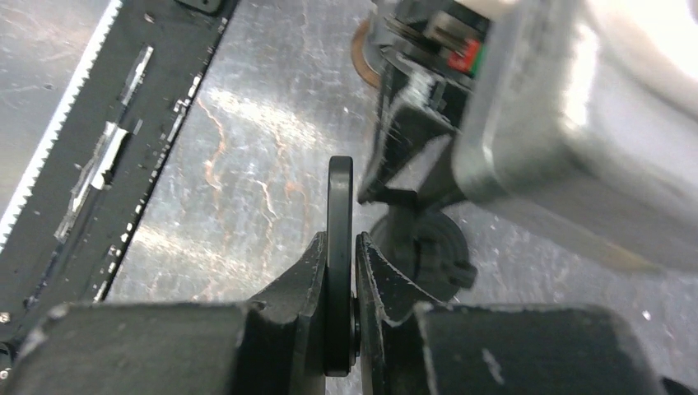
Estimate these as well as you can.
camera-to-spot at pixel (39, 251) distance (m): 0.37
closest between the spot at pixel (464, 84) and the spot at pixel (325, 198): spot at pixel (464, 84)
greater camera distance (the spot at pixel (369, 70), the spot at pixel (689, 199)): spot at pixel (369, 70)
depth of the spot at pixel (430, 87) (m): 0.10
the spot at pixel (30, 25) depth (m): 0.39
3D distance between the spot at pixel (30, 25) and the spot at pixel (39, 251) (m): 0.25
